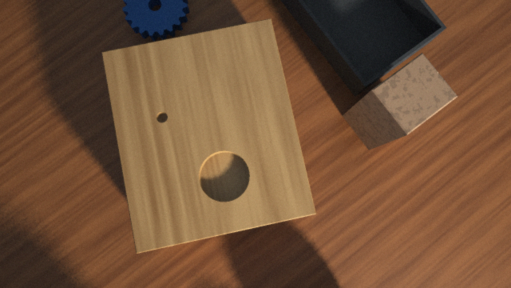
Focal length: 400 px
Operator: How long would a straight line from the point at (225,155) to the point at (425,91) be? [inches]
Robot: 5 inches
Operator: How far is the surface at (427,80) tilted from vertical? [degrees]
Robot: 90°
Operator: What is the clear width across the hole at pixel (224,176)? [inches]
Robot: 1 inch
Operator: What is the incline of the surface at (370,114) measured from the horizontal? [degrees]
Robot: 90°
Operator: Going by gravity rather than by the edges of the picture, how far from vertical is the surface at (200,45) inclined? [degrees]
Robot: 90°
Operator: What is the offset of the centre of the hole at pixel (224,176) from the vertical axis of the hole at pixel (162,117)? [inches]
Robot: 2 inches
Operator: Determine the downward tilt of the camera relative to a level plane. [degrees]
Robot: 82°
